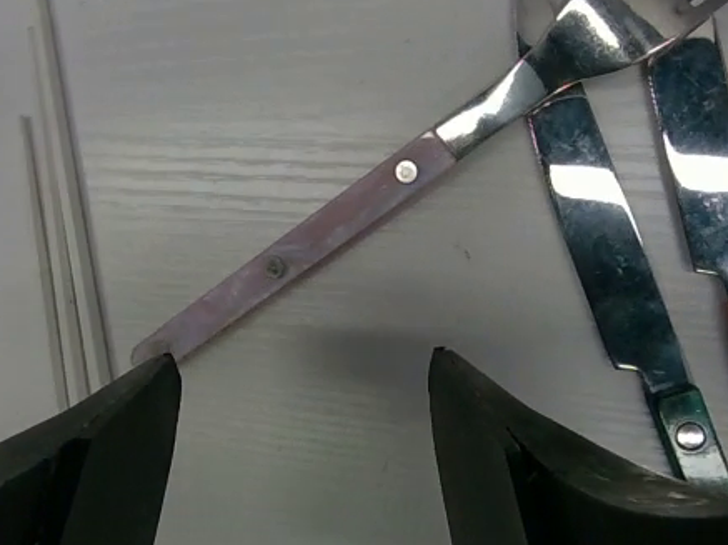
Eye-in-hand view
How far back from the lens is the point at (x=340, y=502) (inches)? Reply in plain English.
In this image, the depth of the point at (x=340, y=502) is roughly 7.9 inches.
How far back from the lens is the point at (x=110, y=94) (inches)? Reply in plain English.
In this image, the depth of the point at (x=110, y=94) is roughly 7.9 inches.
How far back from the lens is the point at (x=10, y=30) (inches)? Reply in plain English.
In this image, the depth of the point at (x=10, y=30) is roughly 8.1 inches.
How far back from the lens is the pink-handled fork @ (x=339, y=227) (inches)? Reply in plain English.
In this image, the depth of the pink-handled fork @ (x=339, y=227) is roughly 7.5 inches.
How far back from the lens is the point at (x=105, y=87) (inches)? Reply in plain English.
In this image, the depth of the point at (x=105, y=87) is roughly 7.9 inches.
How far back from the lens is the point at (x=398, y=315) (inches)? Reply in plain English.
In this image, the depth of the point at (x=398, y=315) is roughly 7.5 inches.
